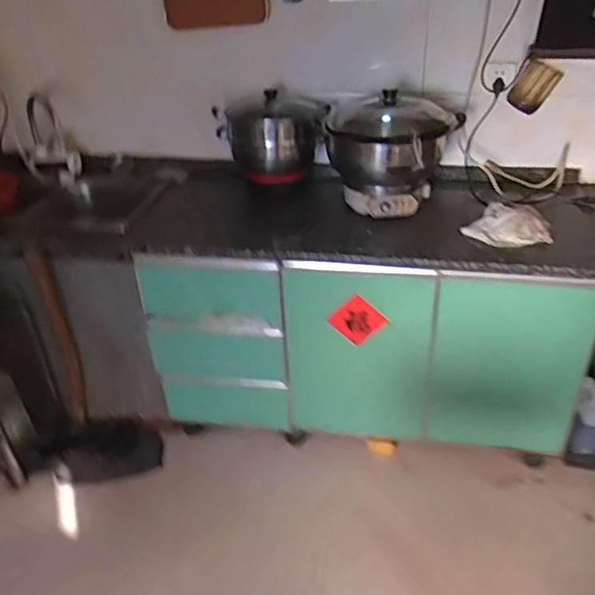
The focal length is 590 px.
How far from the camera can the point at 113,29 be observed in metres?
1.809

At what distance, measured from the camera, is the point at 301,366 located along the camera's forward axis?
1.695 meters

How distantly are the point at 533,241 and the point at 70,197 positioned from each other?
1.404 metres

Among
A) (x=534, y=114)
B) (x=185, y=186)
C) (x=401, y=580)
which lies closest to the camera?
(x=401, y=580)

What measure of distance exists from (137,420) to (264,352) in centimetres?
61.6

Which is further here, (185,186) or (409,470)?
(185,186)

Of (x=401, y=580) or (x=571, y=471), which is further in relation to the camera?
(x=571, y=471)

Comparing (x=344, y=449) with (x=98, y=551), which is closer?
(x=98, y=551)

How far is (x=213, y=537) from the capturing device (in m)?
1.635

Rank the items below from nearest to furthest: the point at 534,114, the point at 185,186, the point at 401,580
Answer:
the point at 401,580 < the point at 534,114 < the point at 185,186

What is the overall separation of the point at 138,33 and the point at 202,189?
0.510 metres

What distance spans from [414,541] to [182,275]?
0.981 meters

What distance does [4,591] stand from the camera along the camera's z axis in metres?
1.470

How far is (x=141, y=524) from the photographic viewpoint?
1.694 metres

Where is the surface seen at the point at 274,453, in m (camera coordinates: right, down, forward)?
(-0.071, 0.487, 1.823)

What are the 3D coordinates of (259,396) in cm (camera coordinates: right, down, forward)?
(-11.6, 30.1, 178.5)

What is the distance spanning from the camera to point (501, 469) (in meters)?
1.800

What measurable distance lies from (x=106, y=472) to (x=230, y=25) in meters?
1.422

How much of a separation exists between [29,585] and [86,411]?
61.5cm

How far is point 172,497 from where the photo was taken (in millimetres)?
1748

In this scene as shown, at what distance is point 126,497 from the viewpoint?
180.6cm

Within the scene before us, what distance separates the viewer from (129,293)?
169.9cm

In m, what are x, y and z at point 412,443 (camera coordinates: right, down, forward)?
(0.364, 0.462, 1.854)
